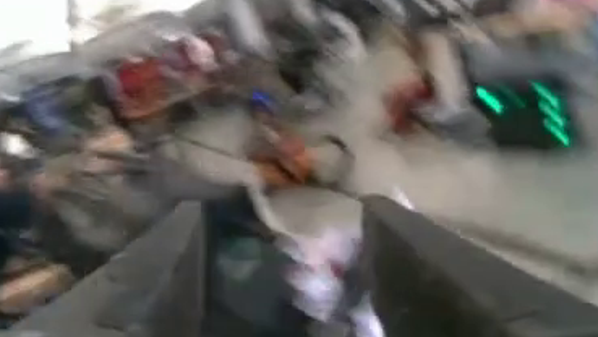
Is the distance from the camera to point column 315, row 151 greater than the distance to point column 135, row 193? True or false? True
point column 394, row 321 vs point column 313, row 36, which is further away Point column 313, row 36
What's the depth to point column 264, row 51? About 4.80 metres
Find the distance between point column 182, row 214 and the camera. About 0.09 metres
